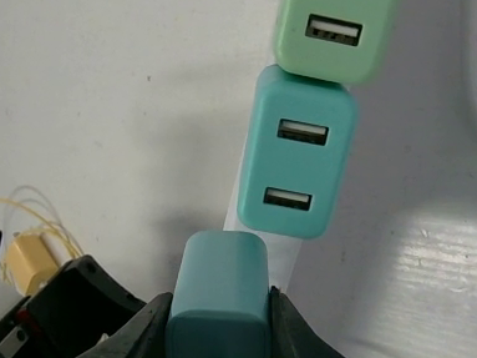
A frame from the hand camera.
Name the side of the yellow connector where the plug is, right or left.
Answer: Right
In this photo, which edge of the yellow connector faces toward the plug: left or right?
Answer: Right
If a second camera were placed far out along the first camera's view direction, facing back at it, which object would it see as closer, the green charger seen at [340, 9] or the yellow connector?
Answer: The yellow connector
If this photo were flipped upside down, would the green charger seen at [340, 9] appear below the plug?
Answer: Yes
